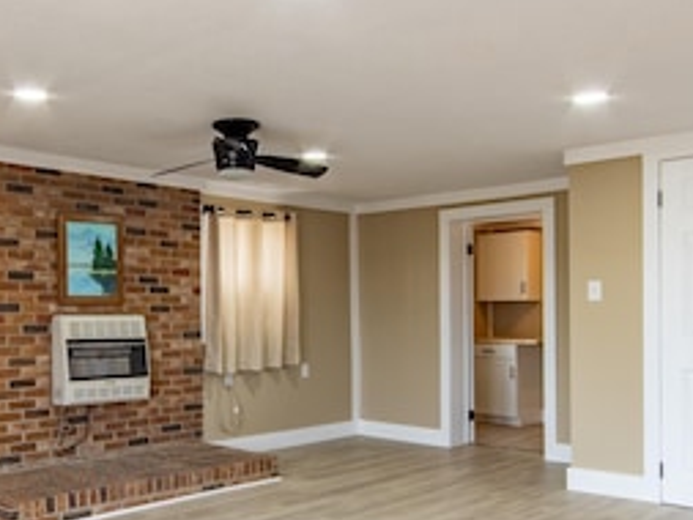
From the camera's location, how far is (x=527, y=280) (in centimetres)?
868

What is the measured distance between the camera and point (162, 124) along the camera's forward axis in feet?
14.7

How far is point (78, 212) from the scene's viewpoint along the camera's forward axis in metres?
5.40

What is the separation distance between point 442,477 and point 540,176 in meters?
2.56

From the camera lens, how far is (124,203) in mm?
5739

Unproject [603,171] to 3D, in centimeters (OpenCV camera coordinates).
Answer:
(165, -57, 551)

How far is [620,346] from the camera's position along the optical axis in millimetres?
5423

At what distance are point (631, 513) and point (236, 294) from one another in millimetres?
3351

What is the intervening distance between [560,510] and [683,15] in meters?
3.03

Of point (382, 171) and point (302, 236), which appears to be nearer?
point (382, 171)

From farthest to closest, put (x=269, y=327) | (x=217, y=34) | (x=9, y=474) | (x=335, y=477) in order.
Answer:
(x=269, y=327) → (x=335, y=477) → (x=9, y=474) → (x=217, y=34)

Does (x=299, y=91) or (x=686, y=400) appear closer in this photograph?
(x=299, y=91)

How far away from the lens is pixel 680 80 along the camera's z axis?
4.06 metres

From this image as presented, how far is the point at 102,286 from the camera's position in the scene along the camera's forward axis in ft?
18.1

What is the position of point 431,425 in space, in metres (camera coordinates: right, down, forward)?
(0.74, 1.55, 7.30)

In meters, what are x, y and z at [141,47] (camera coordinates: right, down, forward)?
(-0.87, -0.87, 3.20)

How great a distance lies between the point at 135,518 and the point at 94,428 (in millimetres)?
1213

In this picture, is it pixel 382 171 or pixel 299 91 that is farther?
pixel 382 171

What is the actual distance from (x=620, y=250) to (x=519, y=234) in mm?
3291

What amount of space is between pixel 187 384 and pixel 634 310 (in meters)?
3.29

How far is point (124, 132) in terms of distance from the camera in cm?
467

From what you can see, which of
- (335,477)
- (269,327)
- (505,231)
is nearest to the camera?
(335,477)

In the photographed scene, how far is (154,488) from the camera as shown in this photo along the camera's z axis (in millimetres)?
4703
